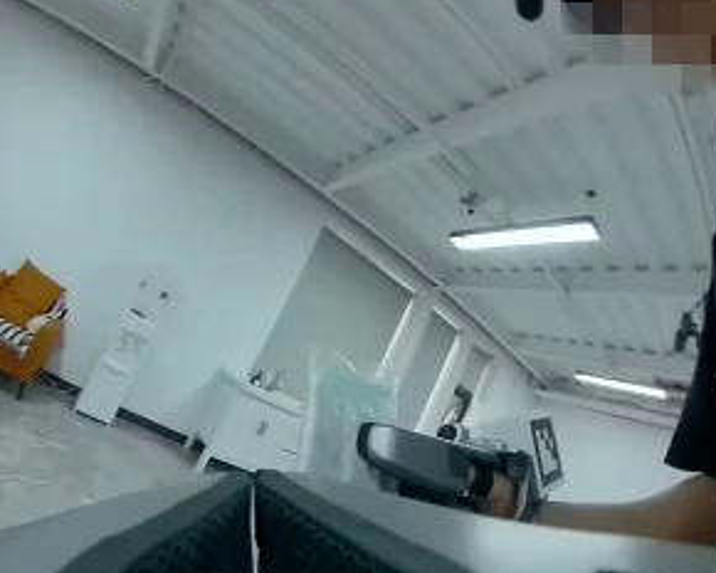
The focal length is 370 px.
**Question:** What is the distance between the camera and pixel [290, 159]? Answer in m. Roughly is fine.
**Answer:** 3.4m

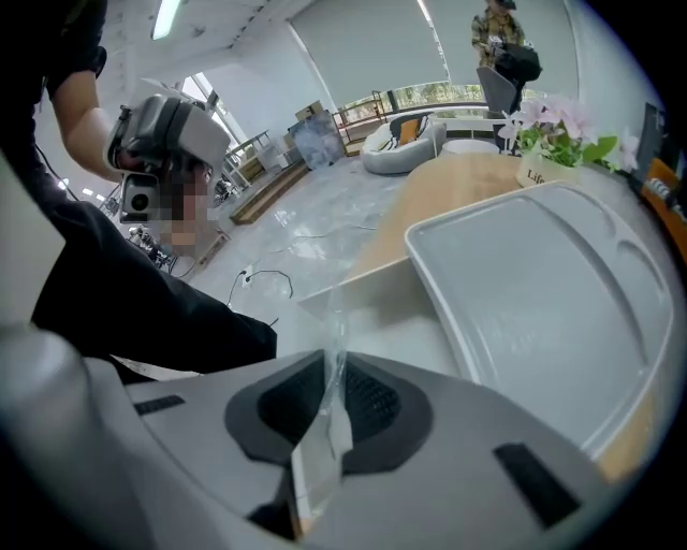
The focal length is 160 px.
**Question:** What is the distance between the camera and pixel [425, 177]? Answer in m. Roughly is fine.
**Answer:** 0.3m

